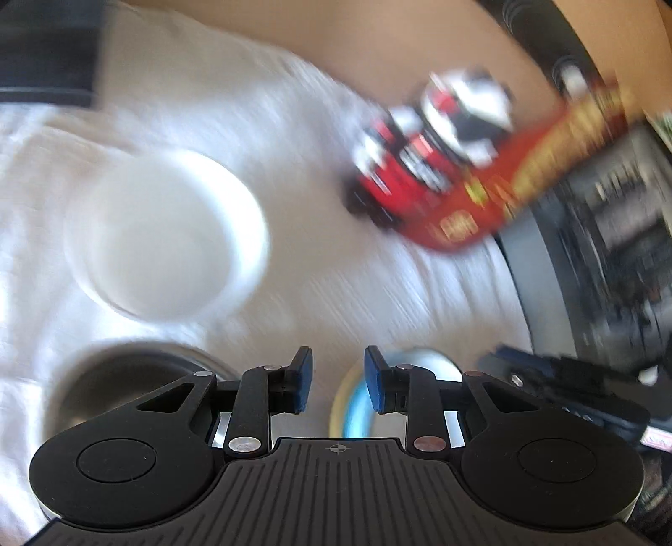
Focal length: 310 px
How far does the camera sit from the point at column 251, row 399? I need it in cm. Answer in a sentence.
The point at column 251, row 399 is at a depth of 7.9 cm.

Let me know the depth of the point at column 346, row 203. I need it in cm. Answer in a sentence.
The z-distance from the camera to the point at column 346, row 203 is 40.1 cm.

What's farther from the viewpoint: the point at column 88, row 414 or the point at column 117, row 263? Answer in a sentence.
Comparing how far the point at column 88, row 414 and the point at column 117, row 263 are from the camera, the farther is the point at column 117, row 263.

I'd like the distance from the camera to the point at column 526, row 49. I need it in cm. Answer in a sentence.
The distance between the lens and the point at column 526, row 49 is 27.6 cm.

